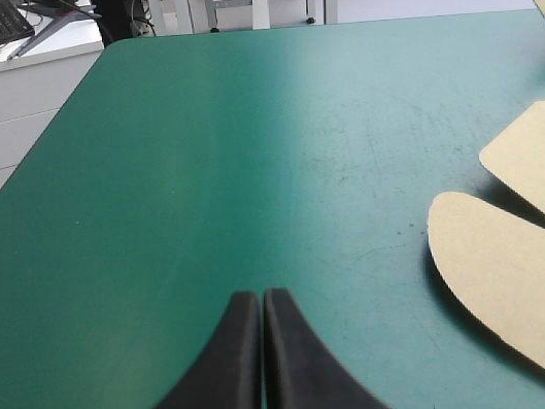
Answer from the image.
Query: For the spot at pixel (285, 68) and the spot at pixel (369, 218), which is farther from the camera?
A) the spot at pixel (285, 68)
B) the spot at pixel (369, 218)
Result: A) the spot at pixel (285, 68)
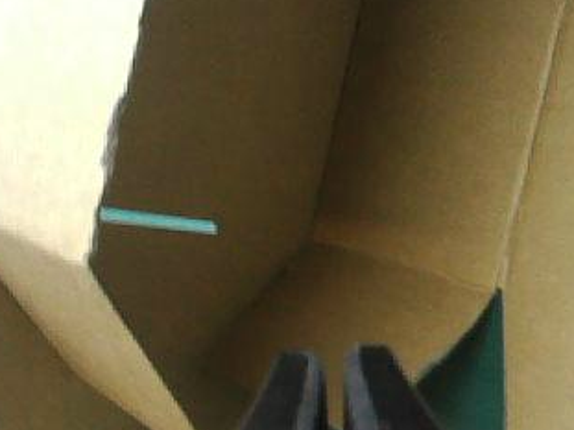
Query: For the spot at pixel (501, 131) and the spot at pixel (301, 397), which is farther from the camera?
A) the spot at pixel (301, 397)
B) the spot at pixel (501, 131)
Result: B) the spot at pixel (501, 131)
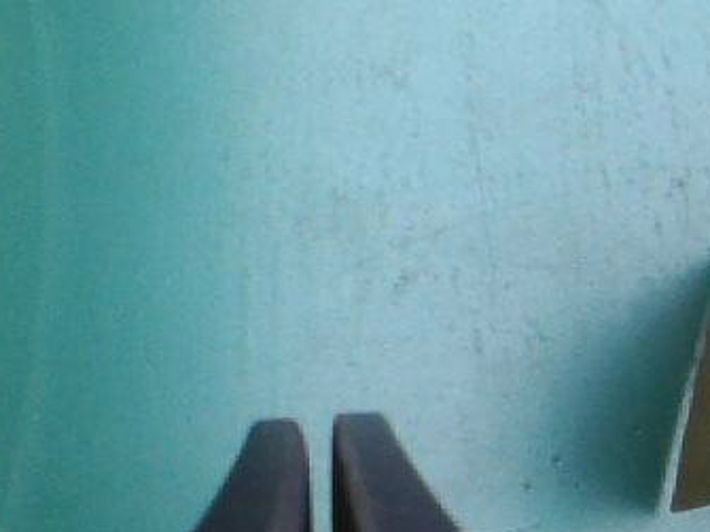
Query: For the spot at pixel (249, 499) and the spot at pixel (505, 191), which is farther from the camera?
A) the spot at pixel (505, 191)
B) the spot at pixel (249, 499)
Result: A) the spot at pixel (505, 191)
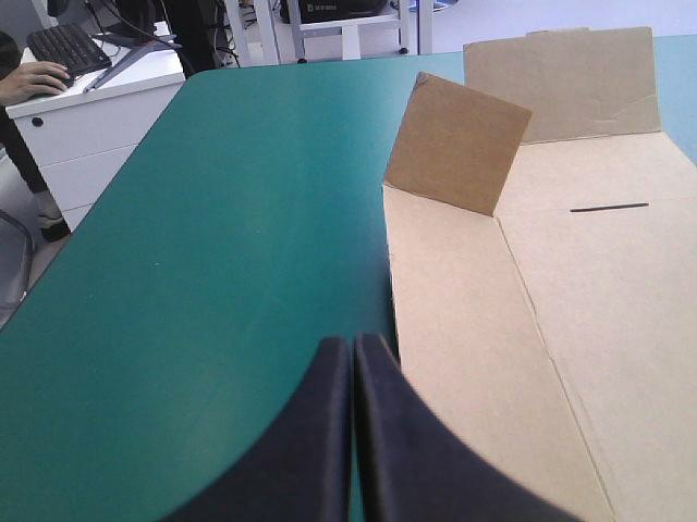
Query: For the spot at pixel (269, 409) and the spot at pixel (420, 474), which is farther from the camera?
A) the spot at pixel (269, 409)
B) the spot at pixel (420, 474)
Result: A) the spot at pixel (269, 409)
